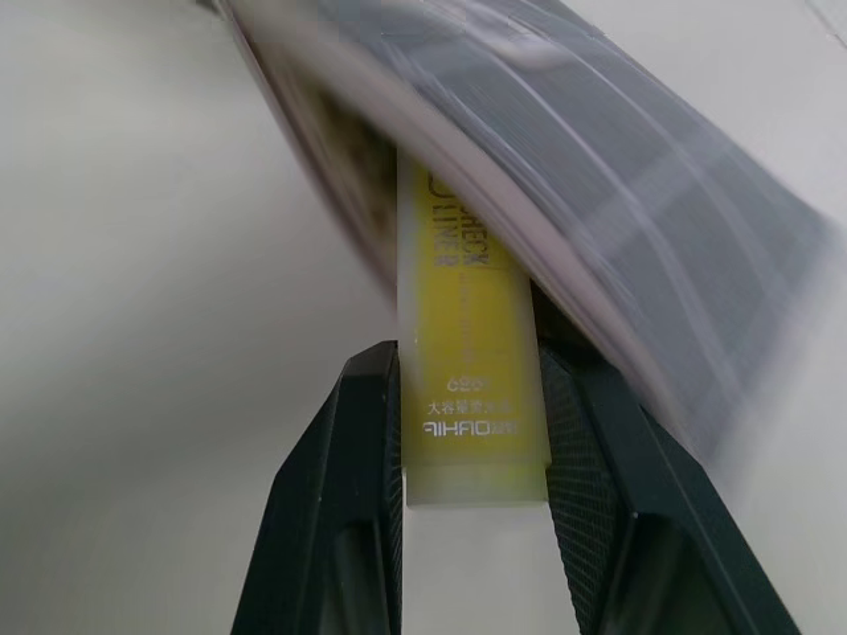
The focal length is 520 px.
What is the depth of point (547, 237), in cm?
8.6
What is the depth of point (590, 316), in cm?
8.2
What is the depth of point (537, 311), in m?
0.090
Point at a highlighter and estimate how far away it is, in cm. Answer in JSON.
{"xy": [470, 397], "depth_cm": 8.3}
